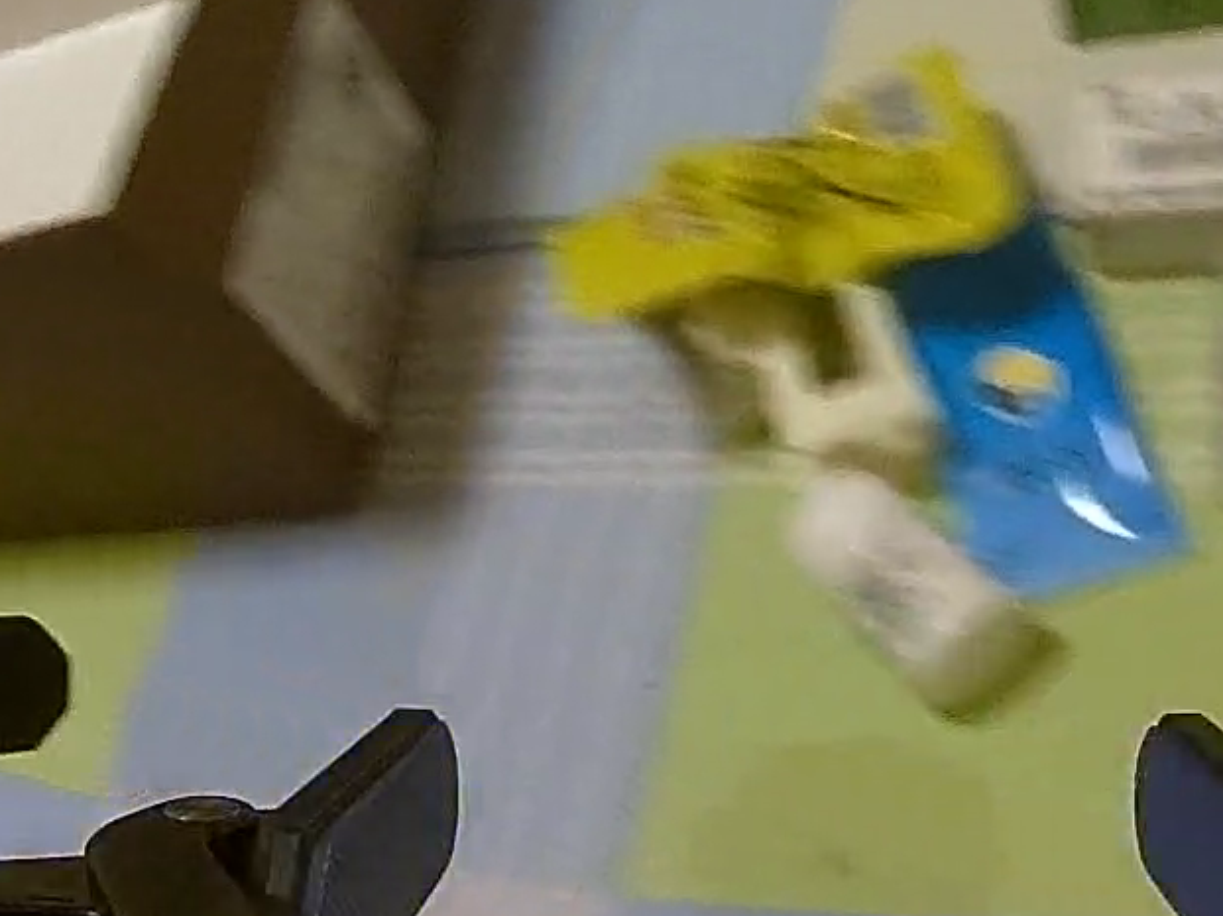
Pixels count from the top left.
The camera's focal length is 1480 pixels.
Input: Width of the small white bottle @ (948, 628) please. I need it in meters.
Output: About 0.025 m
Input: What's the physical length of the small white bottle @ (948, 628)? I need it in meters.
Output: About 0.058 m
